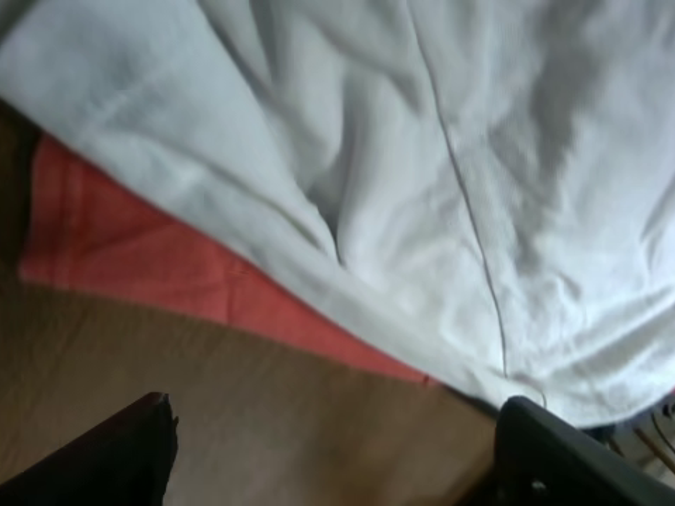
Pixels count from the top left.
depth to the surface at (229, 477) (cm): 22.1
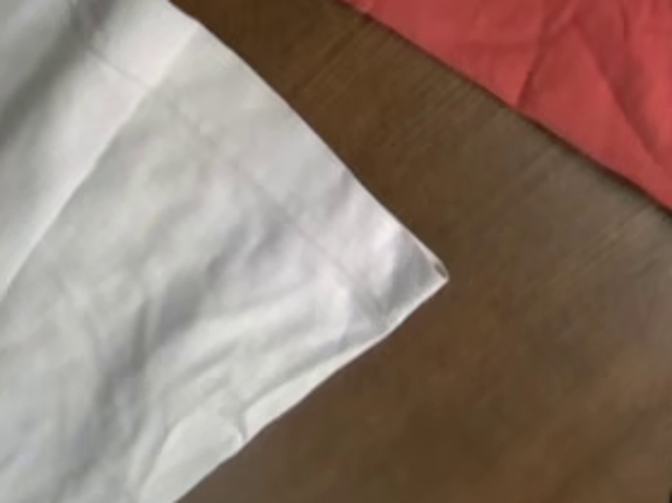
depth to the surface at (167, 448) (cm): 28.5
